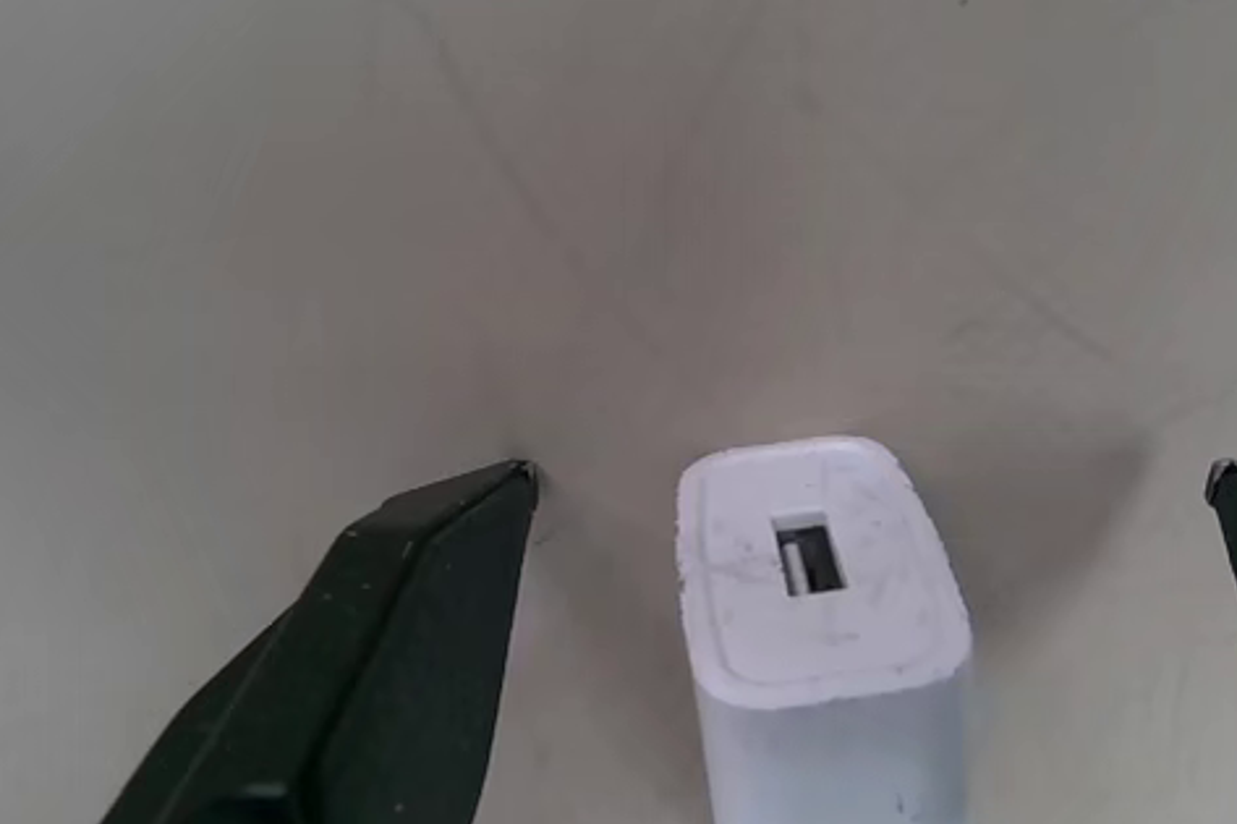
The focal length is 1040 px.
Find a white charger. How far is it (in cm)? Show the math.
Pixel: (822, 613)
Opposite edges: (707, 758), (965, 718)
Size in the image = √((965 - 707)² + (758 - 718)²) = 261 px
Actual size ≈ 2.1 cm
Depth = focal length · actual size / size in the image = 1040 · 2.1 / 261 = 8.4 cm
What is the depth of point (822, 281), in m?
0.098
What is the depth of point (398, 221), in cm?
9.0
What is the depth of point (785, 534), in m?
0.091
